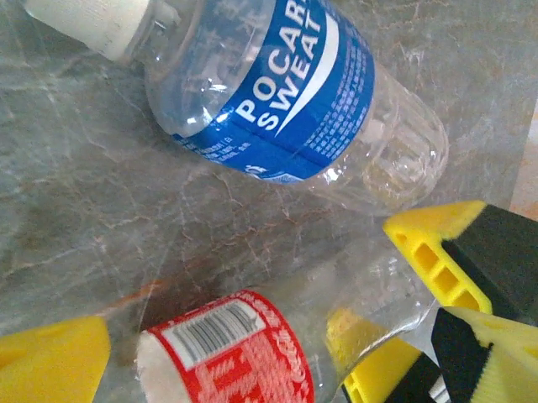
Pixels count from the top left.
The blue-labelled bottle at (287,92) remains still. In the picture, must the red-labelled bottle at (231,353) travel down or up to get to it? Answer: up
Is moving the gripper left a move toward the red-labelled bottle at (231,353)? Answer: yes
